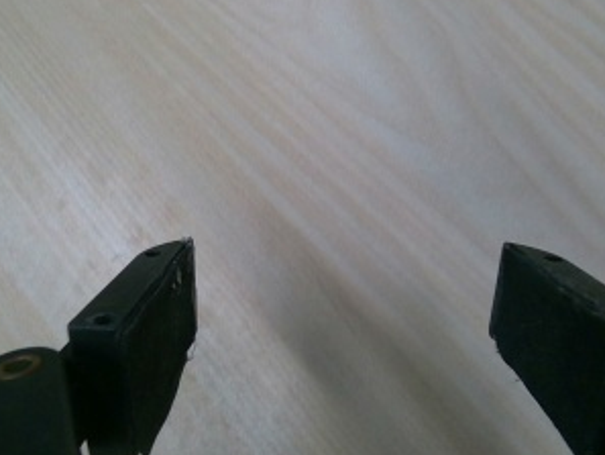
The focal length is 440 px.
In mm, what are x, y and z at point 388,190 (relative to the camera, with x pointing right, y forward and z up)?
(26, 136, 11)

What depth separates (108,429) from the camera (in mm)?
65

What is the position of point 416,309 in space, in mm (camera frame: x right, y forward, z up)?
(34, 130, -24)

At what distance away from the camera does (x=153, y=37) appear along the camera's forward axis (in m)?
0.15

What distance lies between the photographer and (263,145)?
142 millimetres

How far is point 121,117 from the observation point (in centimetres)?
14.9

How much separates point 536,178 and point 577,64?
0.126 feet

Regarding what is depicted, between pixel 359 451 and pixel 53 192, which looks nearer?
pixel 359 451

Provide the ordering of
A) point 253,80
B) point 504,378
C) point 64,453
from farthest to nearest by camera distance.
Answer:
point 253,80
point 504,378
point 64,453

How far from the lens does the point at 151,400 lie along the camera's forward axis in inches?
2.80

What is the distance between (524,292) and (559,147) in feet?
0.23

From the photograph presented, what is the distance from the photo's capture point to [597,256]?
0.13 metres

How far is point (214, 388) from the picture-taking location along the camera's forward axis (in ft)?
0.43

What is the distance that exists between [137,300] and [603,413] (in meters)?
0.07

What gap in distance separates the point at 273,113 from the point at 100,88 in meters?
0.06

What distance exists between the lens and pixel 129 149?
0.481 ft

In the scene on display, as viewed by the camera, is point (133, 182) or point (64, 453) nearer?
point (64, 453)

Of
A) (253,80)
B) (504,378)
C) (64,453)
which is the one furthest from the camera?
(253,80)

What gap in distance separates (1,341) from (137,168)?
2.79 inches

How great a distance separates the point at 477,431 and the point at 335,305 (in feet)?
0.17

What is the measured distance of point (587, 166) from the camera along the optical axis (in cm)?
13.1

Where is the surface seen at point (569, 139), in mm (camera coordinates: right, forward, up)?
(80, 133, 26)
